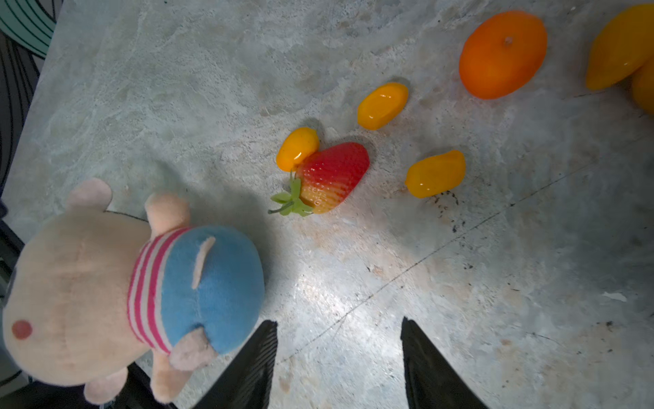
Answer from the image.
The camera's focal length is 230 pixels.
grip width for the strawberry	0.038 m
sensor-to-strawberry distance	0.155 m
